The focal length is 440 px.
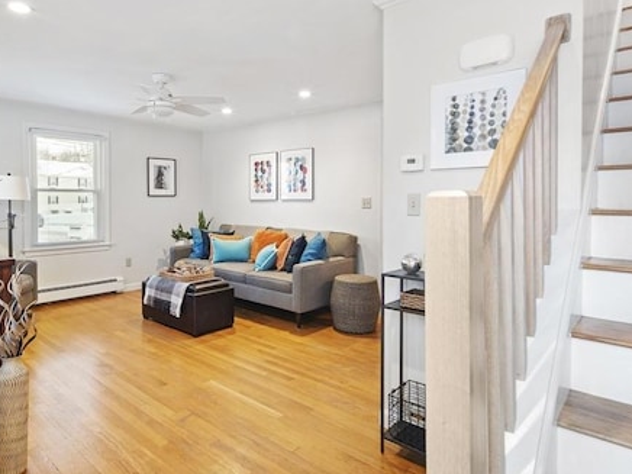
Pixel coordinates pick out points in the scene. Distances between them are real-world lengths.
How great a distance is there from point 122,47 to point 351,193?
9.19ft

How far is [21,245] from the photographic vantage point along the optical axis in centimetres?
474

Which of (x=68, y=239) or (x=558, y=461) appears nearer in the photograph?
(x=558, y=461)

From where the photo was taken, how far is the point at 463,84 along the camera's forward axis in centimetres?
218

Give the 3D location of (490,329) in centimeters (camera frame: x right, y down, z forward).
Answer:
(39, 21, 102)

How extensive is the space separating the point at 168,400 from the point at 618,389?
2.27 metres

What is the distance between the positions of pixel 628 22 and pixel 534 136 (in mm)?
2558

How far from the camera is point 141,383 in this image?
290 cm

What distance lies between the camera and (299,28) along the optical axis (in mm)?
2781

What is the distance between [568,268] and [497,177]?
2.58 ft

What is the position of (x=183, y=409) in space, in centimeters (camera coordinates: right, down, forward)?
(-78, 101, 257)

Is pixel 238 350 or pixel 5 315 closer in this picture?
pixel 5 315

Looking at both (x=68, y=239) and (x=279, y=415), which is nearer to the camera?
(x=279, y=415)

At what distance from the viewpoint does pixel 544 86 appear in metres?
1.34

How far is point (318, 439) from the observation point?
2305 millimetres

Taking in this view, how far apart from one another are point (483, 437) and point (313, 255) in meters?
3.65

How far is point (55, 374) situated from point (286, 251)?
2.48m

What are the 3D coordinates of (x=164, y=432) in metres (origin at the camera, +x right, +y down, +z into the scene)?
(-0.81, 1.04, 2.32)

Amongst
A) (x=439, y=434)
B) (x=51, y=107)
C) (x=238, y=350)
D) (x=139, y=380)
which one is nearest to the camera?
(x=439, y=434)

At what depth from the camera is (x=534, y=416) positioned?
128cm

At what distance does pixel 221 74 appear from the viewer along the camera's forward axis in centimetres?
371

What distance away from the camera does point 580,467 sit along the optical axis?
4.37 ft

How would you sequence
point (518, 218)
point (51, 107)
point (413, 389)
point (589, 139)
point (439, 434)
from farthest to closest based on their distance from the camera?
point (51, 107) > point (413, 389) > point (589, 139) > point (518, 218) > point (439, 434)
